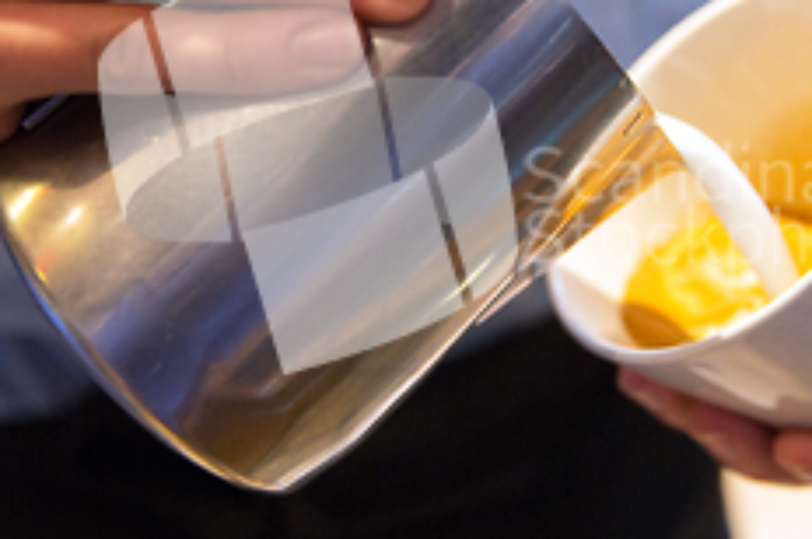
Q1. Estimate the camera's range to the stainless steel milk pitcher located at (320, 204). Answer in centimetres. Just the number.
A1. 21.1

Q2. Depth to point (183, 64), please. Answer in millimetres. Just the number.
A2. 202

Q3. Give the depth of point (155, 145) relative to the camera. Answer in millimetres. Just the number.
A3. 209

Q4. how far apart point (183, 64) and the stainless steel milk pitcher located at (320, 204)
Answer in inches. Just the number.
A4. 1.1

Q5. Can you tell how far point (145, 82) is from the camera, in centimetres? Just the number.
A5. 20.6

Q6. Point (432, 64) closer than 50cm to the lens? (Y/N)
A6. Y

